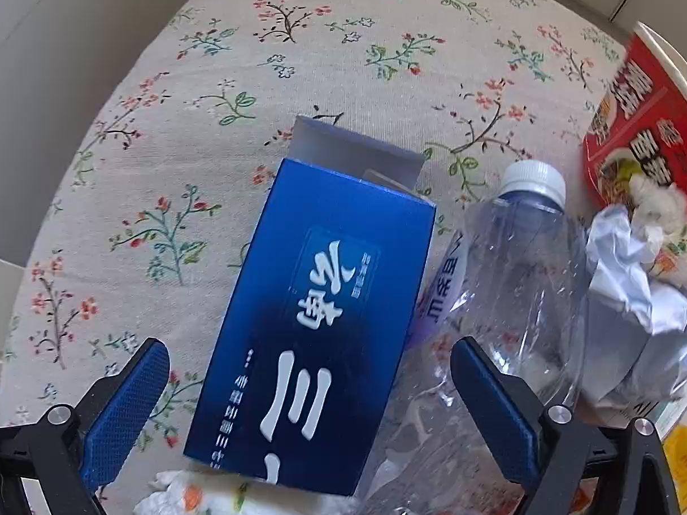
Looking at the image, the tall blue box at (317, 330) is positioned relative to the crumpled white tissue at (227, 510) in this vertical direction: up.
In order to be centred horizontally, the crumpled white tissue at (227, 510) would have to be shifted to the right.
